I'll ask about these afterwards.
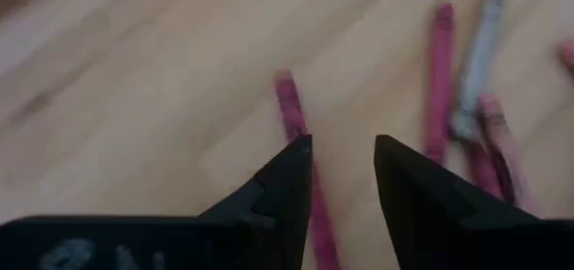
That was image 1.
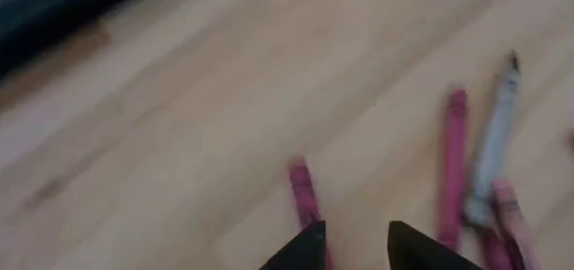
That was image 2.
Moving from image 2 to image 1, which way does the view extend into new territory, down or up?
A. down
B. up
A
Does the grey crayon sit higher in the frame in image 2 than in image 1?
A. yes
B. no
B
